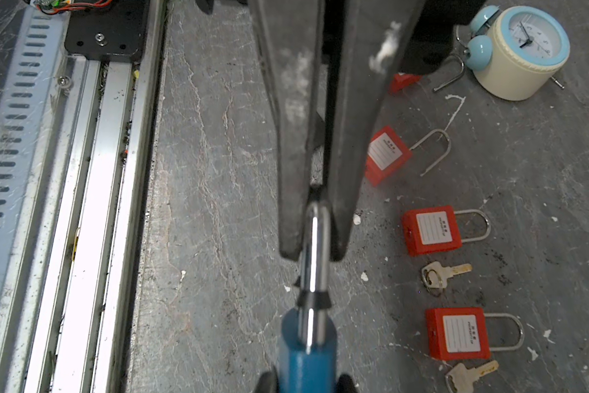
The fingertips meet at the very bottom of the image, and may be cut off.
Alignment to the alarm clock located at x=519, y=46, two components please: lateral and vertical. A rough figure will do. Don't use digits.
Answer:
right: nine inches, then up: two inches
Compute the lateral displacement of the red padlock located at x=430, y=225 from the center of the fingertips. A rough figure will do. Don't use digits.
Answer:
right: five inches
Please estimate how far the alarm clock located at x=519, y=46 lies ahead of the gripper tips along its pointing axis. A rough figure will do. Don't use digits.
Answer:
thirteen inches
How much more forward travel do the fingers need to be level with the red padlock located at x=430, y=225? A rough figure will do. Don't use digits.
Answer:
eight inches
